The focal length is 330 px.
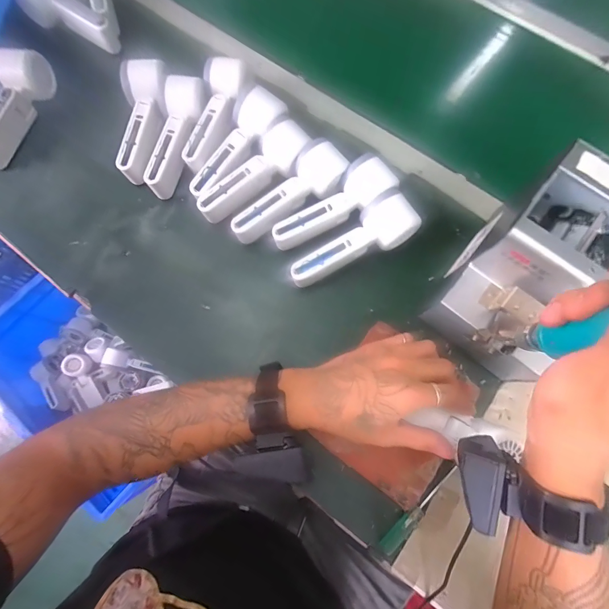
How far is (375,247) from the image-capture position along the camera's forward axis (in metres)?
0.409

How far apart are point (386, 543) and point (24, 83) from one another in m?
0.702

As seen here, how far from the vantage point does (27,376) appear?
31.89 inches

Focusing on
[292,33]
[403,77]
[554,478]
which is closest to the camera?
[554,478]

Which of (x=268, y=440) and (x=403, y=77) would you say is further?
(x=403, y=77)

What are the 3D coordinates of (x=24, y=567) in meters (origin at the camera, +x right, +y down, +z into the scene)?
(-0.199, 0.187, 0.234)

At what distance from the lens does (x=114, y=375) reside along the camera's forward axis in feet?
2.718

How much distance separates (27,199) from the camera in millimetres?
430

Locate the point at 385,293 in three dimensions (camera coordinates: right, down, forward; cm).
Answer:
(9.9, -1.4, 40.7)

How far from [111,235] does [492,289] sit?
458mm

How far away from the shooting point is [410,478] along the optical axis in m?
0.329

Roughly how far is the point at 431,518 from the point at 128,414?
326 millimetres

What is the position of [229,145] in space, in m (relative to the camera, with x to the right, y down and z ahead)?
(-0.093, -0.196, 0.407)

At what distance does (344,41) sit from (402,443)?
4.524ft

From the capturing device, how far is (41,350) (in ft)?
2.665

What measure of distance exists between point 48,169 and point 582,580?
2.212 ft

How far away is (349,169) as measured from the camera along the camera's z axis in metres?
0.399

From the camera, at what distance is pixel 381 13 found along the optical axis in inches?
45.56

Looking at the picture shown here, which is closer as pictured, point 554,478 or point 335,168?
point 554,478

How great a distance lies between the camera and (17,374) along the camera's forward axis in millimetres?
793

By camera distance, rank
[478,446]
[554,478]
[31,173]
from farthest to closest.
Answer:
1. [31,173]
2. [478,446]
3. [554,478]

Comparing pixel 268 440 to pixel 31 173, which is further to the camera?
pixel 31 173

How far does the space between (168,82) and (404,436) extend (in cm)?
48.6
